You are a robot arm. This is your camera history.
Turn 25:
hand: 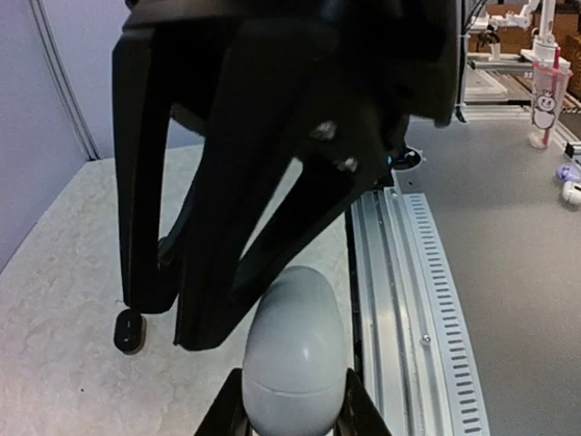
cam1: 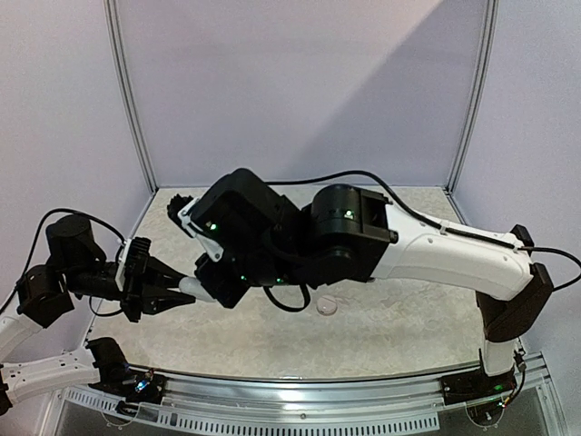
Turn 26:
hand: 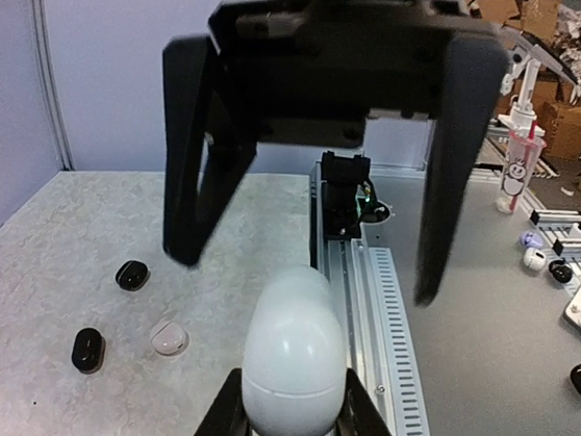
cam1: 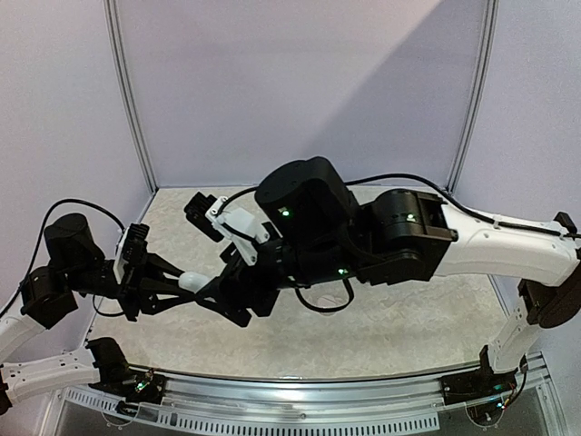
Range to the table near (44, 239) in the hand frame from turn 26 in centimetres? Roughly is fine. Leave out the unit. 61
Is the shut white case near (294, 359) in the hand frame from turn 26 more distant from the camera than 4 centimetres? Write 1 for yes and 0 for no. 1
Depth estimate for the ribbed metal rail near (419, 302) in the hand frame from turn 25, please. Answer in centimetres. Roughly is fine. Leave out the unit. 42
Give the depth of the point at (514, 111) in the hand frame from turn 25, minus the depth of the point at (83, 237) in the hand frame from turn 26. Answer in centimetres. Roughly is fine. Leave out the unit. 15
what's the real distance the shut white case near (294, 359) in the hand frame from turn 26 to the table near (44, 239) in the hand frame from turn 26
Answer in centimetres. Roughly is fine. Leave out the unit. 73
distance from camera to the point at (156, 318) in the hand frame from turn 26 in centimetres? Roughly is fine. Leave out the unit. 47
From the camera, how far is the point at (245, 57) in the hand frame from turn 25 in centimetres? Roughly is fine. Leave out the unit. 6
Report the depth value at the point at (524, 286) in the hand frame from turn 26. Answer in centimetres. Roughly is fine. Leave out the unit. 52
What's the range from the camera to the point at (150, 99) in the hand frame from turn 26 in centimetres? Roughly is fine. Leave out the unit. 81
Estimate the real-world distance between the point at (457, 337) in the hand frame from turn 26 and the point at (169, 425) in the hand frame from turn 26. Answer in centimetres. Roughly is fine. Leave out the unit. 39
